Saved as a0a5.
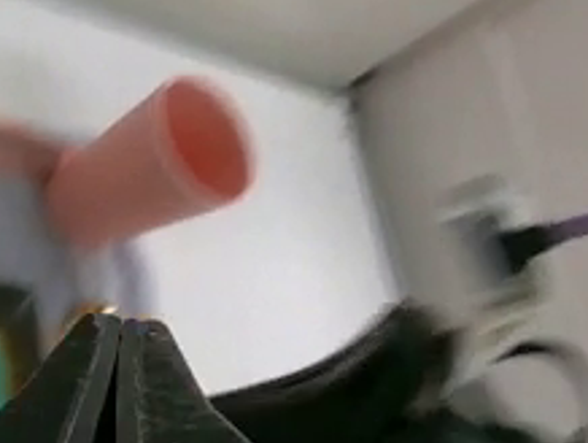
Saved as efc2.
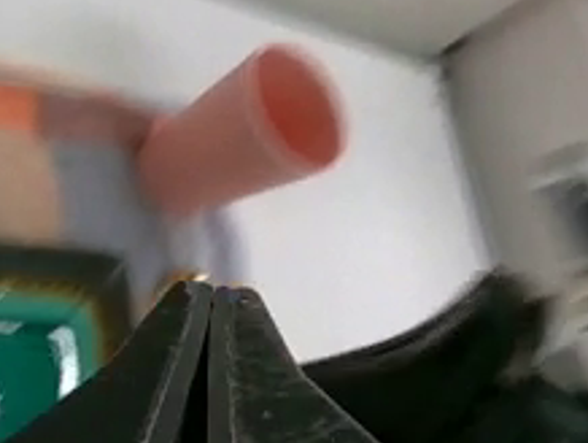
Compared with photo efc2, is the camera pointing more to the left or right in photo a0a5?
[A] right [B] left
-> [A]
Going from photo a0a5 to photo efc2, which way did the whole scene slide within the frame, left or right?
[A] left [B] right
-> [B]
